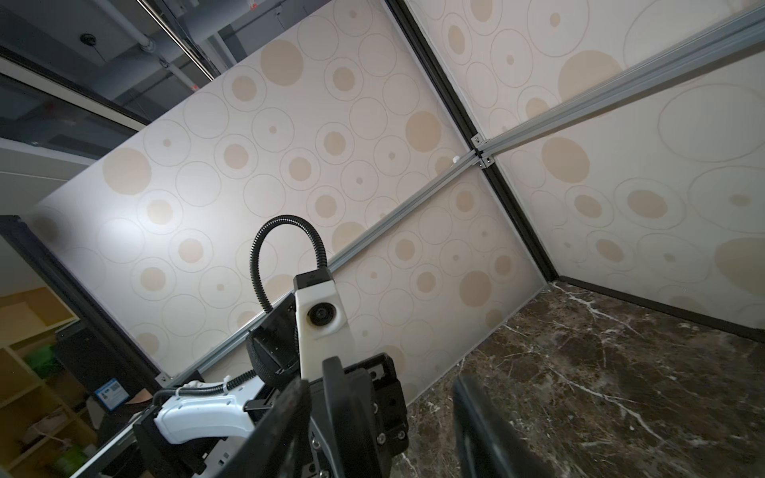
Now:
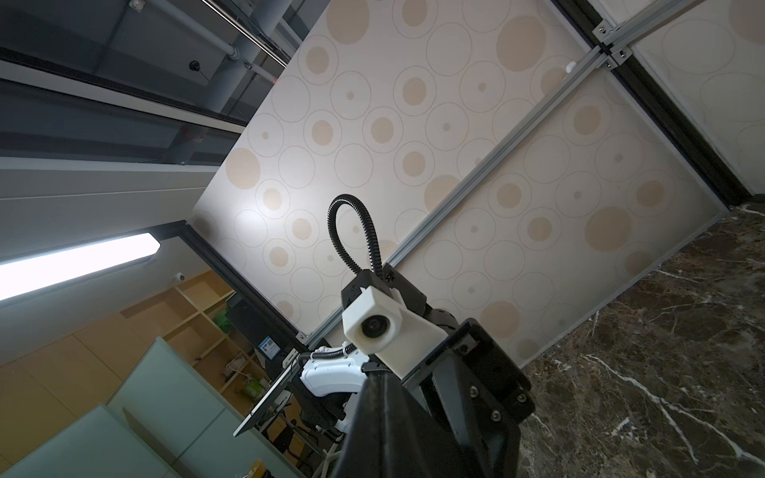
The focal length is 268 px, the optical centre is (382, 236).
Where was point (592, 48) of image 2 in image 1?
[470, 150]
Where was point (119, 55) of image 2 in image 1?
out of view
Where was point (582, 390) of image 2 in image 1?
[445, 430]
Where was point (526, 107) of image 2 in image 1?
[424, 180]
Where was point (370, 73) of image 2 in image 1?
[296, 116]
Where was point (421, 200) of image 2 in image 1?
[328, 241]
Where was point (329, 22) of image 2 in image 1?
[263, 60]
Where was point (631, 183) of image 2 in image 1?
[492, 254]
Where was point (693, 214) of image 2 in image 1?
[528, 284]
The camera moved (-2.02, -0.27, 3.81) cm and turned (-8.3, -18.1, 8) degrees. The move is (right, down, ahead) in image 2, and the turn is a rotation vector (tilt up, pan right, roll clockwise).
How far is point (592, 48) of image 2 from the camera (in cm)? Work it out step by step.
Same point in image 1: (470, 150)
Lens distortion: small, but non-square pixels can throw off triangulation
Depth ≈ 57.9 cm
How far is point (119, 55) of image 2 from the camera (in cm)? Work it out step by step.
Same point in image 1: out of view, so can't triangulate
Depth ≈ 209.7 cm
